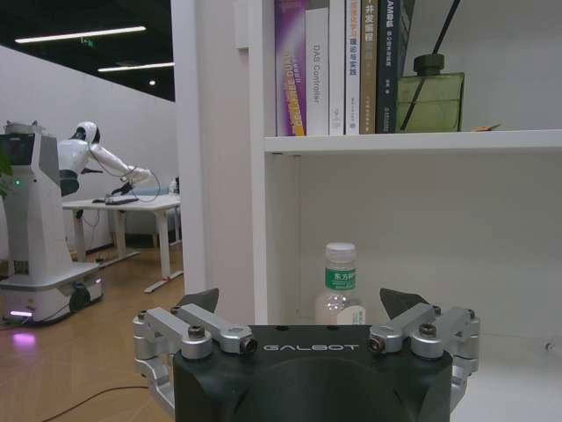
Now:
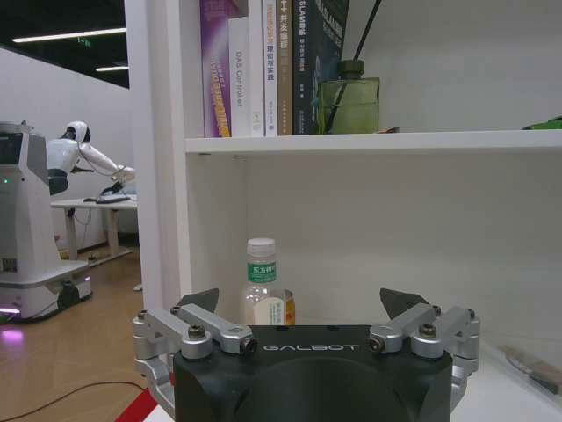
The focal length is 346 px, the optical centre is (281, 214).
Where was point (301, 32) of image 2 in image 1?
[388, 24]
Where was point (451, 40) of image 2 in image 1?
[526, 33]
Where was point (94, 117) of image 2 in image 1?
[100, 117]
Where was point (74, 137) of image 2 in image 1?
[84, 138]
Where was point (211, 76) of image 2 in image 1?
[284, 71]
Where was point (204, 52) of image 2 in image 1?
[278, 45]
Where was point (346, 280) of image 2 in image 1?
[406, 284]
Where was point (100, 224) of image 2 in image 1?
[107, 225]
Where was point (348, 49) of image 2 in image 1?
[416, 43]
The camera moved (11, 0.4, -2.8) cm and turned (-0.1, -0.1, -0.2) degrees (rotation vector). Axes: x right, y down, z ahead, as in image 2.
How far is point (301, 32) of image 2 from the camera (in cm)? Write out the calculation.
In image 1: (388, 24)
Lens distortion: small
Without the rotation = (388, 24) rotated by (0.1, 0.1, 0.2) degrees = (389, 23)
Parallax in x = 389 − 301 = 88 px
Pixels from centre = 389 − 281 = 108 px
Depth = (focal length × move right − pixels from centre × move ahead) / parallax = (346 × 11 − 108 × (-2.8)) / 88 = (3806 − (-302.4)) / 88 = 4108.4 / 88 = 46.7 cm
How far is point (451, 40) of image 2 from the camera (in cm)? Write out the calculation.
In image 1: (526, 33)
Lens distortion: small
Without the rotation = (526, 33) rotated by (0.1, 0.1, 0.2) degrees = (528, 33)
Parallax in x = 528 − 451 = 77 px
Pixels from centre = 528 − 281 = 247 px
Depth = (focal length × move right − pixels from centre × move ahead) / parallax = (346 × 11 − 247 × (-2.8)) / 77 = (3806 − (-691.6)) / 77 = 4497.6 / 77 = 58.4 cm
